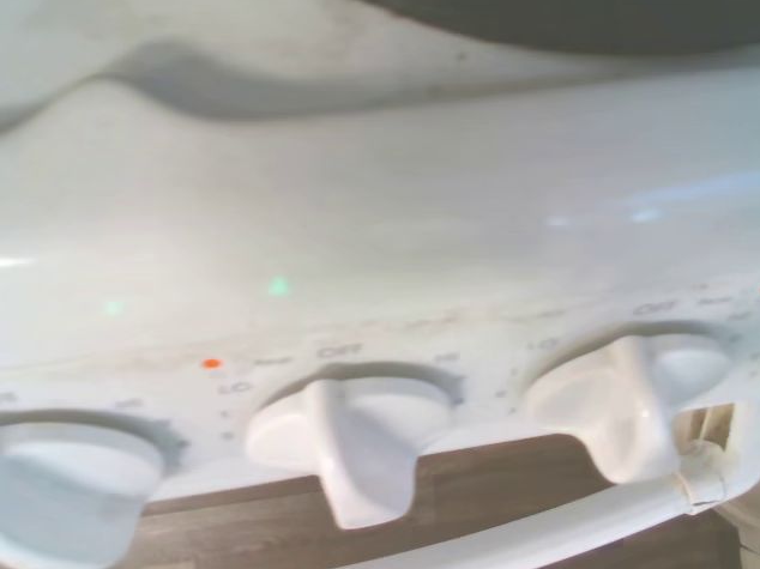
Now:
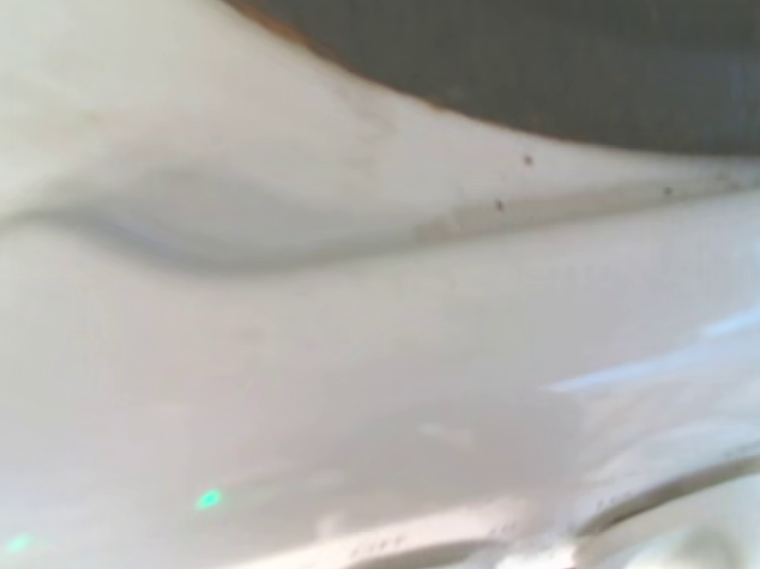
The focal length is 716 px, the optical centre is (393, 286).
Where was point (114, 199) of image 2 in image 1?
[161, 71]
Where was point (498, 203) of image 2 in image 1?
[436, 88]
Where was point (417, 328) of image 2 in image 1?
[352, 165]
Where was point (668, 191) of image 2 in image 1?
[575, 85]
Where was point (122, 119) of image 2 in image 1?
[169, 16]
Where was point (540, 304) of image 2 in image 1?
[445, 156]
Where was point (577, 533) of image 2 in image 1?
[522, 374]
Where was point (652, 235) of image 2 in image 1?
[542, 112]
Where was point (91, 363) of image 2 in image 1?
[135, 167]
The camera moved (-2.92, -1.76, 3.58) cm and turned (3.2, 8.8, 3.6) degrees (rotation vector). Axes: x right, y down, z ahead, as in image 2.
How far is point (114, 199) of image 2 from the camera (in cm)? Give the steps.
Same point in image 1: (161, 71)
Lens distortion: small
With the camera's turn undone = (161, 71) rotated by (-3.2, -8.8, -3.6) degrees = (24, 121)
Parallax in x = 24 - 114 = -90 px
Pixels from centre = 24 - 393 = -369 px
Depth = (focal length * move right - pixels from centre * move ahead) / parallax = (716 * (-2.92) - (-369) * 3.58) / (-90) = (-2090.72 - (-1321.02)) / (-90) = -769.7 / (-90) = 8.6 cm
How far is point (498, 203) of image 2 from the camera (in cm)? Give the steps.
Same point in image 1: (436, 88)
Lens distortion: small
With the camera's turn undone = (436, 88) rotated by (-3.2, -8.8, -3.6) degrees = (315, 131)
Parallax in x = 315 - 498 = -183 px
Pixels from centre = 315 - 393 = -78 px
Depth = (focal length * move right - pixels from centre * move ahead) / parallax = (716 * (-2.92) - (-78) * 3.58) / (-183) = (-2090.72 - (-279.24)) / (-183) = -1811.48 / (-183) = 9.9 cm
